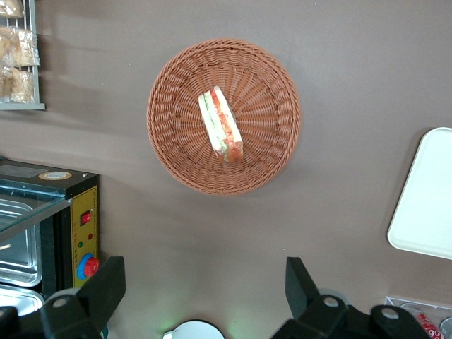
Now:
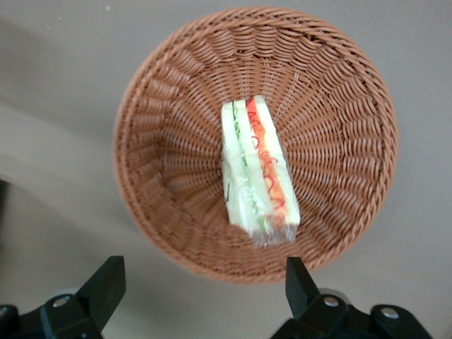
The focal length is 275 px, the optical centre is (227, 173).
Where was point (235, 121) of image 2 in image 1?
[205, 102]
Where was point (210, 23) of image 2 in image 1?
[179, 57]
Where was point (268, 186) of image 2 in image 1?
[223, 127]
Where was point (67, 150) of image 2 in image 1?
[126, 147]
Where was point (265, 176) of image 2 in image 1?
[222, 124]
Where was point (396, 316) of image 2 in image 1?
on the gripper
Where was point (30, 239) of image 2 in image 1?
[118, 205]
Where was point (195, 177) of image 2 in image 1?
[197, 142]
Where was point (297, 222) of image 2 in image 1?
[240, 140]
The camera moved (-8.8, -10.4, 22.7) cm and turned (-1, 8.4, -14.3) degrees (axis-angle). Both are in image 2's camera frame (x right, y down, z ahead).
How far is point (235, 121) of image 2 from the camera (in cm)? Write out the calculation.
In image 1: (205, 102)
Lens distortion: small
With the camera's turn undone = (205, 102) rotated by (1, -8.4, 14.3) degrees = (183, 87)
Shift in x = 183 − 235 = -52 px
Pixels from centre = 183 − 227 = -44 px
Depth = (focal length × move right − pixels from centre × move ahead) / shift = (275 × (-8.8) − (-44) × 22.7) / (-52) = (-2420 − (-998.8)) / (-52) = -1421.2 / (-52) = 27.3 cm
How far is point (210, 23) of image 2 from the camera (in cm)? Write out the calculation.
In image 1: (179, 57)
Lens distortion: small
With the camera's turn undone = (179, 57) rotated by (1, -8.4, 14.3) degrees = (168, 34)
Shift in x = 168 − 210 = -42 px
Pixels from centre = 168 − 227 = -59 px
Depth = (focal length × move right − pixels from centre × move ahead) / shift = (275 × (-8.8) − (-59) × 22.7) / (-42) = (-2420 − (-1339.3)) / (-42) = -1080.7 / (-42) = 25.7 cm
